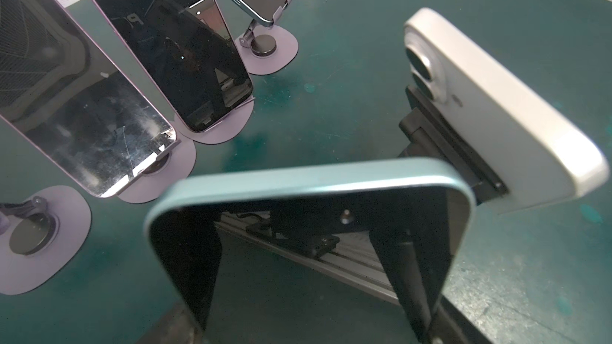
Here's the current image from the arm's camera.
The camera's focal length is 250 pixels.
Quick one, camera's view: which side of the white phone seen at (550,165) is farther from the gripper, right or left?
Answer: Right.
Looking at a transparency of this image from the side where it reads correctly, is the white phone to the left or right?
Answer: Right.
